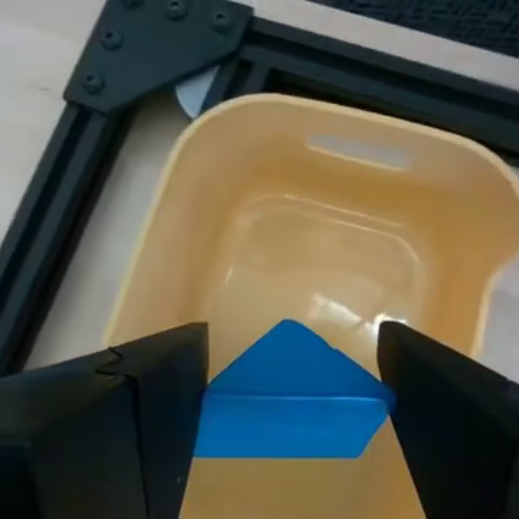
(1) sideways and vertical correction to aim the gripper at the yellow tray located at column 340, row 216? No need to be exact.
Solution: Right: 1 in, up: 0 in
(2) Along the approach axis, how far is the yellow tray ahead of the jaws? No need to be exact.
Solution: 3 in
